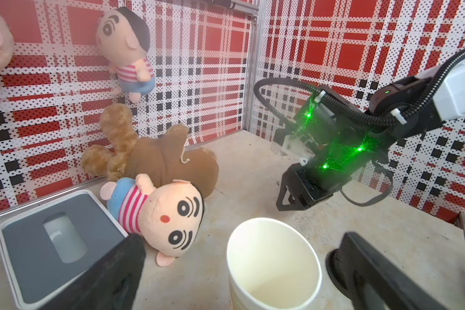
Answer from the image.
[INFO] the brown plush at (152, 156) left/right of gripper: left
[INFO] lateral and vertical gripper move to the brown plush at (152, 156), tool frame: left: 18 centimeters, down: 16 centimeters
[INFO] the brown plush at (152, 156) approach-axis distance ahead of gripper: 29 centimeters
